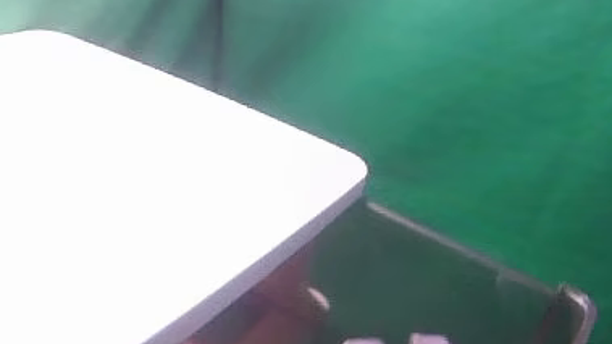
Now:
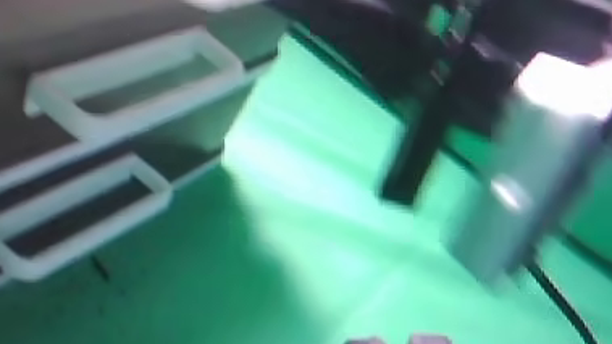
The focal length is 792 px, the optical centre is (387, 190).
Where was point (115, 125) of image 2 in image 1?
out of view
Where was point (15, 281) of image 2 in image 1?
out of view
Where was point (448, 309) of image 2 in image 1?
out of view
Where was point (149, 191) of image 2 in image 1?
out of view
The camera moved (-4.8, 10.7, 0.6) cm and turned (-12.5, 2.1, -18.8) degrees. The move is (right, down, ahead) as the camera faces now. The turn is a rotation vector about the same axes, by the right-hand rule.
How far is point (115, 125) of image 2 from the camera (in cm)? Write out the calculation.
Match in image 1: out of view, so can't triangulate
Estimated depth ≈ 31.9 cm
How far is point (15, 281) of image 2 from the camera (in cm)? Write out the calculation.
Match in image 1: out of view, so can't triangulate
Estimated depth ≈ 42.2 cm
